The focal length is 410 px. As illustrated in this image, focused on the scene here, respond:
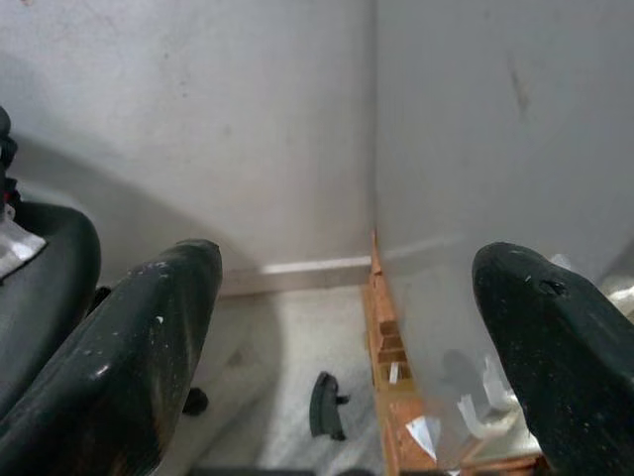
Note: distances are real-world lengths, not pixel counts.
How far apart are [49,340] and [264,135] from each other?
1.289ft

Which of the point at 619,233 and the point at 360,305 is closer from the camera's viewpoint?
the point at 619,233

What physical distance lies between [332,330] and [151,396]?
83.0 cm

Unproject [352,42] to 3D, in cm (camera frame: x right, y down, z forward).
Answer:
(4.4, -25.6, 52.0)

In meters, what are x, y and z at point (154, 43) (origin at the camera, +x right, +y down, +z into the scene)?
(-0.214, -0.256, 0.522)

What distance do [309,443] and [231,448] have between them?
0.494ft

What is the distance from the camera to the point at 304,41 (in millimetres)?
520

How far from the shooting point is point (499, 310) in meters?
0.088

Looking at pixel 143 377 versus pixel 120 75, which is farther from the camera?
pixel 120 75

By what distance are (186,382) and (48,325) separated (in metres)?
0.460

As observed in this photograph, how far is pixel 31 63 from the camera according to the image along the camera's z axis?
0.535 meters

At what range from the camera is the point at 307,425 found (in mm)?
768

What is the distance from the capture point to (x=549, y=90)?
0.581ft

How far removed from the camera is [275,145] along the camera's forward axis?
2.106 ft

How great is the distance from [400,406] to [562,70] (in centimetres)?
52.6

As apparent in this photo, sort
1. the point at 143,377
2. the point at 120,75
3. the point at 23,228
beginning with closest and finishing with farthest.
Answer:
the point at 143,377
the point at 23,228
the point at 120,75

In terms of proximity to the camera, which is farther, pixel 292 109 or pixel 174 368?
pixel 292 109

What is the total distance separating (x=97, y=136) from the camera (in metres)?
0.619

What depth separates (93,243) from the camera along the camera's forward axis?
0.520m

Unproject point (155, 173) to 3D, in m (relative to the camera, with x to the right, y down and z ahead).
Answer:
(-0.274, -0.112, 0.676)

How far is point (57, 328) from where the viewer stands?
1.488 ft

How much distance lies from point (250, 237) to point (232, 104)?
0.955 feet

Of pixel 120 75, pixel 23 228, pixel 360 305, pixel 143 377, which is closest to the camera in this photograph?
pixel 143 377
